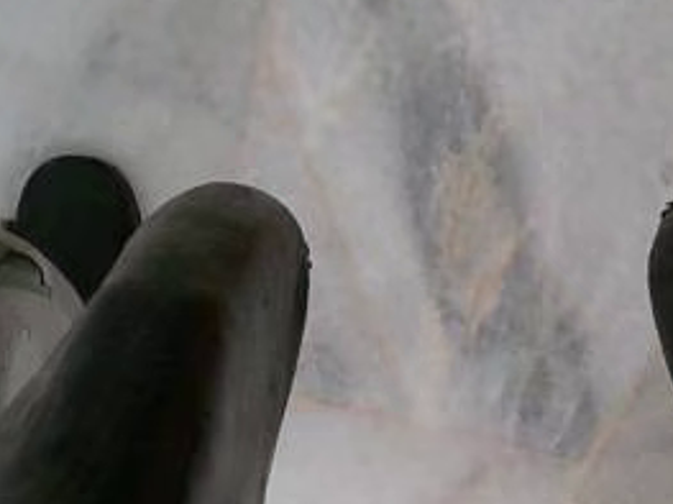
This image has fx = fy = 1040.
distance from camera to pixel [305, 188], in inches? around 25 inches
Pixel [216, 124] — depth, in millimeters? around 627 millimeters
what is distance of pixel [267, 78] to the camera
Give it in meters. around 0.63 meters
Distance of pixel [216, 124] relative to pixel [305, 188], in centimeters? around 6 centimeters
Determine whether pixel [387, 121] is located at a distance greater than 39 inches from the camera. no
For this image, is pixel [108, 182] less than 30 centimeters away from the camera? no
